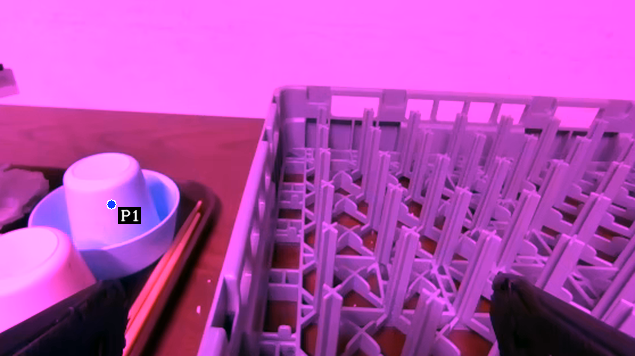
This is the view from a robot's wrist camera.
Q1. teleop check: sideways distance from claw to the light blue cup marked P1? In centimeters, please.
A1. left: 14.4 cm

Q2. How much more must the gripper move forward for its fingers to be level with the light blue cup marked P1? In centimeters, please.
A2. roughly 17.0 cm

